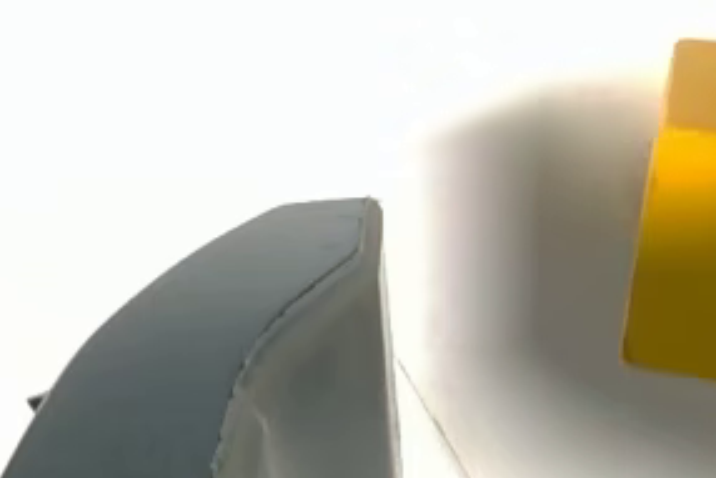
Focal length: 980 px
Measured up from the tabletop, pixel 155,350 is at 10.5 cm.
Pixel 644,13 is 0.0 cm above the tabletop.
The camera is 16.9 cm above the tabletop.
